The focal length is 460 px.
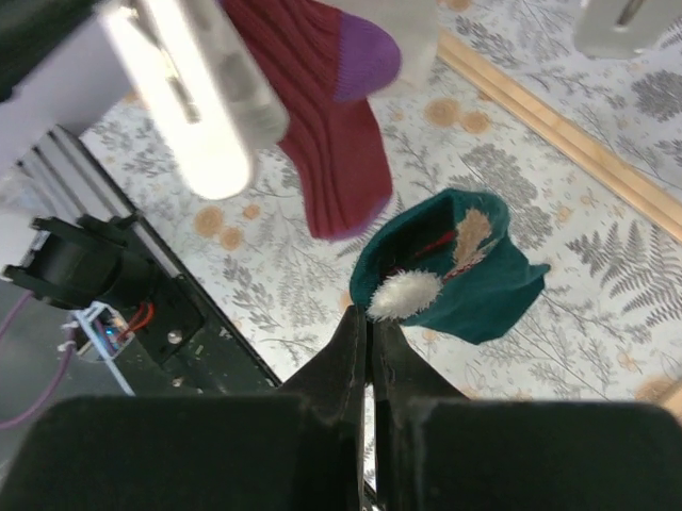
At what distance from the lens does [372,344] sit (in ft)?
0.361

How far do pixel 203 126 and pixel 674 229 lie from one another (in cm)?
47.5

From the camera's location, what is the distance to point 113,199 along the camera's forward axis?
615mm

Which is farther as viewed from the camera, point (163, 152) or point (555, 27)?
point (163, 152)

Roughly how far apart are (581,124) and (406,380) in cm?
48.6

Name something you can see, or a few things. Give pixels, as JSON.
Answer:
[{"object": "teal sock", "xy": [463, 267]}]

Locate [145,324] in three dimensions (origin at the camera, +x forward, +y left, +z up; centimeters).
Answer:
(53.4, 21.9, -7.8)

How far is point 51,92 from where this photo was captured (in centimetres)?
66.3

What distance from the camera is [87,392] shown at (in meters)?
0.536

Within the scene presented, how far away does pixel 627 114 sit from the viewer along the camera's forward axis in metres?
0.461

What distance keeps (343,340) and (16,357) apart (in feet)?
2.032

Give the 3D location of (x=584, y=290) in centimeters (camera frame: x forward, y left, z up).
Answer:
(42.1, -23.2, -3.3)

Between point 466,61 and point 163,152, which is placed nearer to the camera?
point 466,61

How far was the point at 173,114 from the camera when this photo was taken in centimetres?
8.2

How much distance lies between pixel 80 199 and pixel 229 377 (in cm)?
33.5

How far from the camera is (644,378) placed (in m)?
0.384

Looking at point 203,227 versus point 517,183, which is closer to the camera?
point 517,183

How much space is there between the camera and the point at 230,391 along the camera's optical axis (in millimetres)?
489
